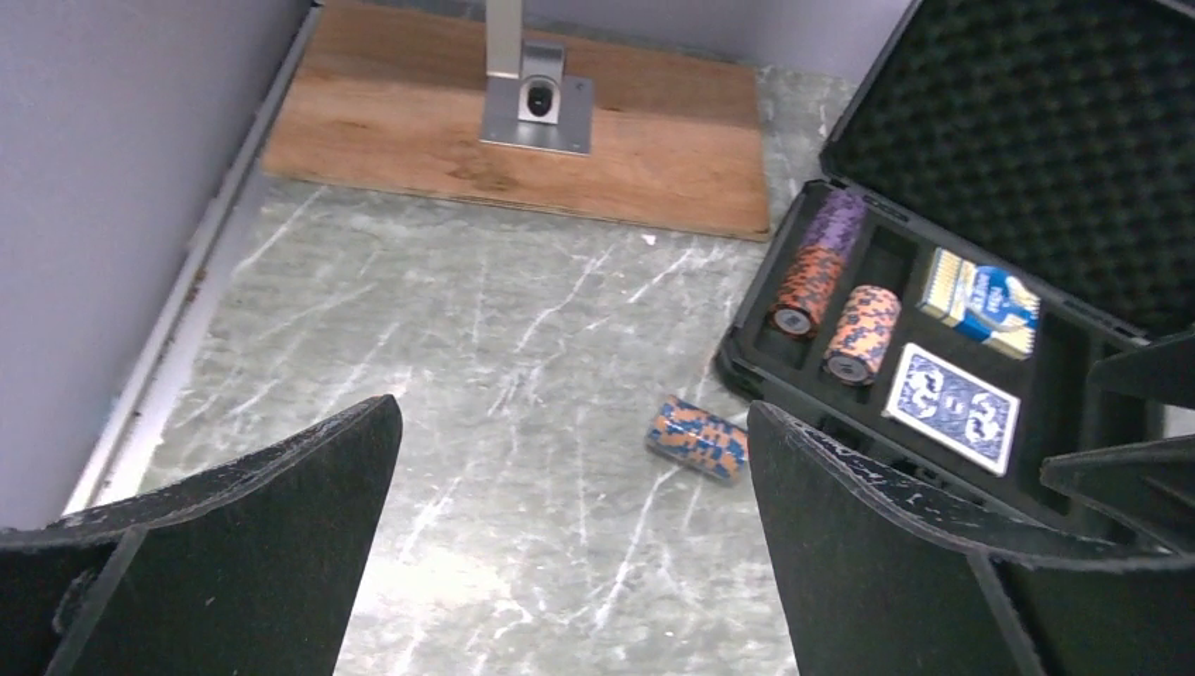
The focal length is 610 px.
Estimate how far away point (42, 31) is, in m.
0.346
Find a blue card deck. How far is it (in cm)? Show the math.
Pixel: (943, 402)
Edges: (894, 377), (1012, 439)
Span in the image = √((1012 − 894)² + (439 − 377)²) = 133 px
Real span ≈ 9.3 cm
Distance from the camera = focal length × real span ÷ span in the image = 610 × 9.3 ÷ 133 = 42.7 cm
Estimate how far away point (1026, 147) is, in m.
0.500
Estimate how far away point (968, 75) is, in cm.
49.3
